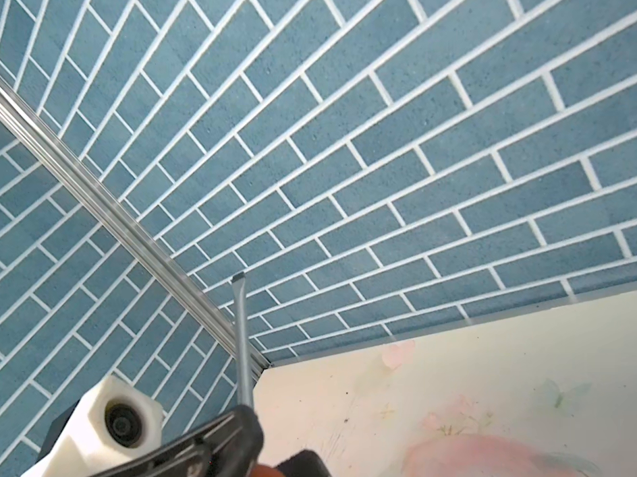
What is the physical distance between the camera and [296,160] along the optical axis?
22.76 inches

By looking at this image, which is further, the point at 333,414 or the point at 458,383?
the point at 333,414

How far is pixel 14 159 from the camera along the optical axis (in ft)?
2.326

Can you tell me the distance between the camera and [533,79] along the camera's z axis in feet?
1.406

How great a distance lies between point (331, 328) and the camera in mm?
747

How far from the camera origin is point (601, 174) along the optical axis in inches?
17.71

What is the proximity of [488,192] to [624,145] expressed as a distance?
11.5cm

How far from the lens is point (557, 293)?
0.541 meters

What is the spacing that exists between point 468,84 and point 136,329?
0.603m

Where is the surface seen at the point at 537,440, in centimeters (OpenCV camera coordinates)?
(19.2, 16.8, 39.5)

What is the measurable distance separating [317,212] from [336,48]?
0.631ft

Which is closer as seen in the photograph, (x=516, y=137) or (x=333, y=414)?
(x=516, y=137)

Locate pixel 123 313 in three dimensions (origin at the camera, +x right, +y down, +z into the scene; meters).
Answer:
(-0.333, 0.122, 0.744)

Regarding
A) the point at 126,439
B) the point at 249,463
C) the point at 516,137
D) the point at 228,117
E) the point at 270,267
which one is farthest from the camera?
the point at 270,267

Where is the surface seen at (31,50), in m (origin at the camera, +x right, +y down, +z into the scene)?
(-0.396, -0.236, 0.648)

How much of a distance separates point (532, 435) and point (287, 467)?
0.364m

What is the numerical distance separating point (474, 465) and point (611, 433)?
0.368ft

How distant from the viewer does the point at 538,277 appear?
539 millimetres

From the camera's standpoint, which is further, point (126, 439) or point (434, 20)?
point (434, 20)

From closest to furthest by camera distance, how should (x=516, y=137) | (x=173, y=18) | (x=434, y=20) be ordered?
(x=434, y=20) < (x=516, y=137) < (x=173, y=18)

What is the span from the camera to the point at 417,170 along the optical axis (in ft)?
1.708

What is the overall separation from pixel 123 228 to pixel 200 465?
744 millimetres

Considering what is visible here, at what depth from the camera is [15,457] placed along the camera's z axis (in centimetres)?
56.3
